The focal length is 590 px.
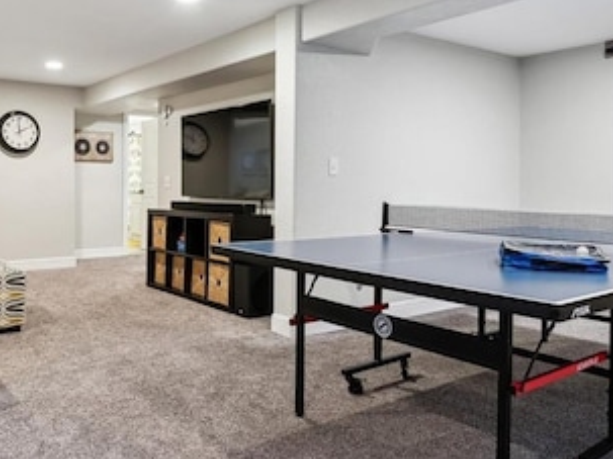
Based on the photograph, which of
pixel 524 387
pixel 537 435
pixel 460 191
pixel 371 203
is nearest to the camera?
pixel 524 387

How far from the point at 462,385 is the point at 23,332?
2769 millimetres

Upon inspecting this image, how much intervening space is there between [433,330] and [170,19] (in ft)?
10.3

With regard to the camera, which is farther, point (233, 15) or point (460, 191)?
point (460, 191)

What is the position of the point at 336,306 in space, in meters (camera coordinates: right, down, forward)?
(0.10, 0.30, 2.41)

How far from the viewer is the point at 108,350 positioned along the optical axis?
11.5 feet

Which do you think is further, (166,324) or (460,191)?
(460,191)

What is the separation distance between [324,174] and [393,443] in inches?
84.1

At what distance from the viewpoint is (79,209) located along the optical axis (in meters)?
7.71

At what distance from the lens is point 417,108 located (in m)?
4.95

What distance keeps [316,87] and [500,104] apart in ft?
7.86

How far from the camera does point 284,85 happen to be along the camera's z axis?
4.04 metres

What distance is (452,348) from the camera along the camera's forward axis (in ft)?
6.61

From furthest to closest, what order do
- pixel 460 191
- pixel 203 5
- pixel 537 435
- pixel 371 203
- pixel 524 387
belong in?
pixel 460 191
pixel 371 203
pixel 203 5
pixel 537 435
pixel 524 387

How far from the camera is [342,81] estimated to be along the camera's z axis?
14.0 ft

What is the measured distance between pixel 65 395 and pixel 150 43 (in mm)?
3194

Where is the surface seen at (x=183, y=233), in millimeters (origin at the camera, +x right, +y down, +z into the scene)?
(-1176, 33, 5409)

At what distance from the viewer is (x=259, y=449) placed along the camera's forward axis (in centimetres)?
230

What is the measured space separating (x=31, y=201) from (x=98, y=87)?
157cm

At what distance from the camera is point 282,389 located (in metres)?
2.98

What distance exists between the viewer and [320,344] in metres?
3.87

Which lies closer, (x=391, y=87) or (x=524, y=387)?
(x=524, y=387)

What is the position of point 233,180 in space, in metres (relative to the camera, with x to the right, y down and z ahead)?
(-0.69, -0.45, 5.30)
